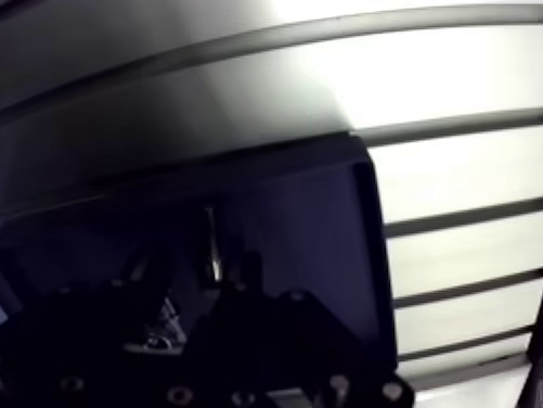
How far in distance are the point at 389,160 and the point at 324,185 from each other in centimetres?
3.2

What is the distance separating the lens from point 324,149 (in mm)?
169

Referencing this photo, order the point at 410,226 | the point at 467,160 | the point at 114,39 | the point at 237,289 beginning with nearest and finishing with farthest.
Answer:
1. the point at 237,289
2. the point at 114,39
3. the point at 467,160
4. the point at 410,226

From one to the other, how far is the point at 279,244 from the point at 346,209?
0.036 m

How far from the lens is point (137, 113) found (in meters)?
0.176

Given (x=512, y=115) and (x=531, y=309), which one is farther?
(x=531, y=309)

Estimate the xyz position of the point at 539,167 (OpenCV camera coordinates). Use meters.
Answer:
(0.138, -0.020, 0.181)

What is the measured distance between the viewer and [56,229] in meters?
0.180

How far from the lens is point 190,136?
7.12 inches

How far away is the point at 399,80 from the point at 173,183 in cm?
10.8

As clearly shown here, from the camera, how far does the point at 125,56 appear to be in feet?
0.538

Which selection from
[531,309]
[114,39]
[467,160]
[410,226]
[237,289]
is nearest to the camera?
[237,289]

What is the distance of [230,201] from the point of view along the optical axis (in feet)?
0.622

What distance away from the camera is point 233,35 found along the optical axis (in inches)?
6.28

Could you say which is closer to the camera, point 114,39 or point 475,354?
point 114,39

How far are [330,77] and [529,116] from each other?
0.105m

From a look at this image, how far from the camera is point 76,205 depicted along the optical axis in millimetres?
193

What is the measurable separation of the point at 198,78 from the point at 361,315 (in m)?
0.148

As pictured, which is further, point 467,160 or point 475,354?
point 475,354

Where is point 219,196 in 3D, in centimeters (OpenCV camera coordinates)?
(-2.4, -0.3, 18.9)

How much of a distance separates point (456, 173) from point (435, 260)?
2.02 inches

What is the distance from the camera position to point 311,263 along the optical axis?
20.4 cm

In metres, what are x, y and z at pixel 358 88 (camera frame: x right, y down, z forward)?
(0.037, -0.049, 0.169)
